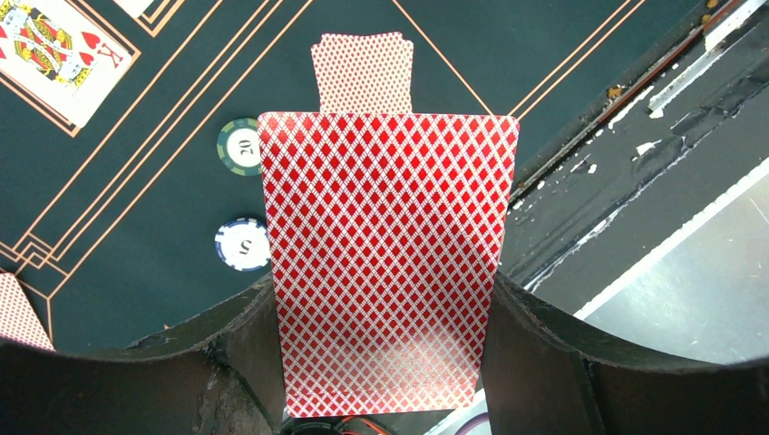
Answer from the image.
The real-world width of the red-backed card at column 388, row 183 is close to 2.4 in.
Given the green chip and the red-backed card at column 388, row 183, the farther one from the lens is the green chip.
